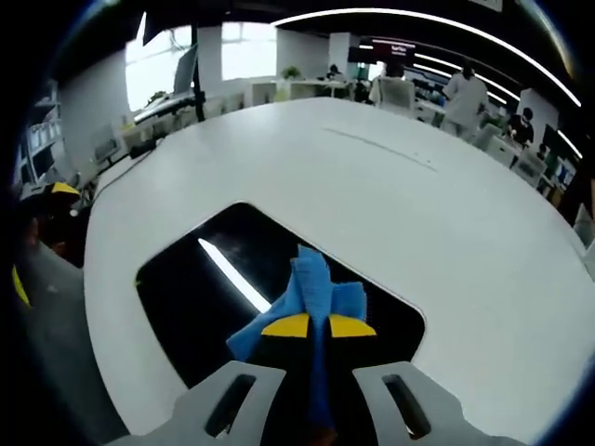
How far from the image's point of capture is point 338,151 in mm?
347

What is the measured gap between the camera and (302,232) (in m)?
0.196

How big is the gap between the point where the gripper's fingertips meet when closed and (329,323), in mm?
30

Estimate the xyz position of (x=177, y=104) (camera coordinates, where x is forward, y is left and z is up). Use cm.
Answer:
(52.7, 51.5, 48.3)

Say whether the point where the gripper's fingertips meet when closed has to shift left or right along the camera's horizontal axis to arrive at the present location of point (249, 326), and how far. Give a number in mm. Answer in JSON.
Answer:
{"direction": "left", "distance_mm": 50}

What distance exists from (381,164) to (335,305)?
0.280 meters

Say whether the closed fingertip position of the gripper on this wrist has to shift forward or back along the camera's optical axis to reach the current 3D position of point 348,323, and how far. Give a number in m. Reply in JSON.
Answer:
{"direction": "back", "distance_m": 0.033}

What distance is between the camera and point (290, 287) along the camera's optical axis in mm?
127

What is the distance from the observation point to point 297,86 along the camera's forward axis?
10.364 feet

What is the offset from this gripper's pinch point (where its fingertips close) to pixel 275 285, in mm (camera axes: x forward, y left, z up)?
(20, 37, 10)

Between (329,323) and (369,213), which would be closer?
(329,323)

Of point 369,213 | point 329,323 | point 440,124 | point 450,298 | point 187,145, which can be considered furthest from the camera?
point 440,124

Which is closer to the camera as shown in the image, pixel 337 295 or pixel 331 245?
pixel 337 295

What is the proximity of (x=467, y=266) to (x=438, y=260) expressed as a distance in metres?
0.044

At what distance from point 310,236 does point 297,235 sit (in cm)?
1.5

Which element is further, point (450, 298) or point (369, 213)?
point (369, 213)

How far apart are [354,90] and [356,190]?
455.4 cm

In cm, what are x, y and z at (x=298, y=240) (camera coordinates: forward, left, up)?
(18.1, 0.9, -1.2)

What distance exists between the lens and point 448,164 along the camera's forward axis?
0.367m

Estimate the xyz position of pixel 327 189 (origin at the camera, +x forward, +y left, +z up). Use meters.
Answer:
(0.253, -0.025, 0.051)

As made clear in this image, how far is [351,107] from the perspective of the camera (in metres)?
0.755

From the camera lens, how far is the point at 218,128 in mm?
485

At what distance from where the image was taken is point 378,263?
172 mm

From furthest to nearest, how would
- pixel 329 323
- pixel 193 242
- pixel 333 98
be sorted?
1. pixel 333 98
2. pixel 193 242
3. pixel 329 323

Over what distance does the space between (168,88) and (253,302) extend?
502.6cm

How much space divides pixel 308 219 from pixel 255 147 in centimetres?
23.7

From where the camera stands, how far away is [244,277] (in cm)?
15.2
